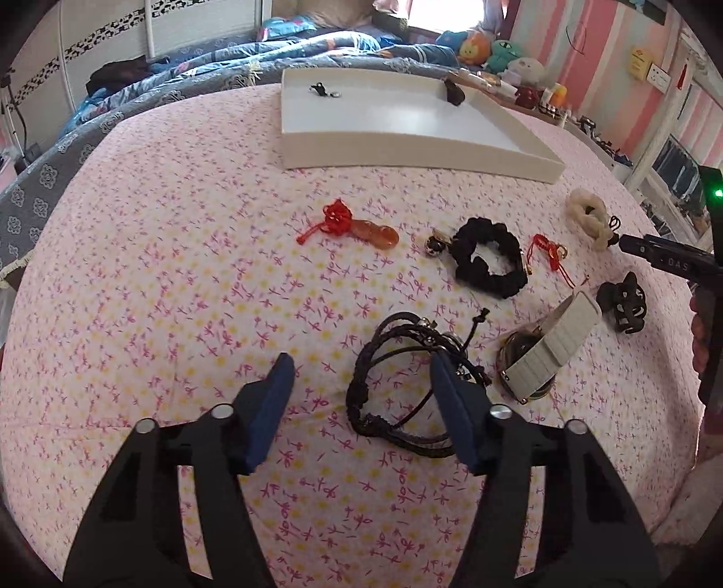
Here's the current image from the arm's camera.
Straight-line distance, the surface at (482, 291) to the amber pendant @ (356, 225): 4 inches.
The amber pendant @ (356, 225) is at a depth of 7 inches.
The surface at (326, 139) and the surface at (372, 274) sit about 5 inches from each other.
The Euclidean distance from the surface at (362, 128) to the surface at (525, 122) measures 15 inches.
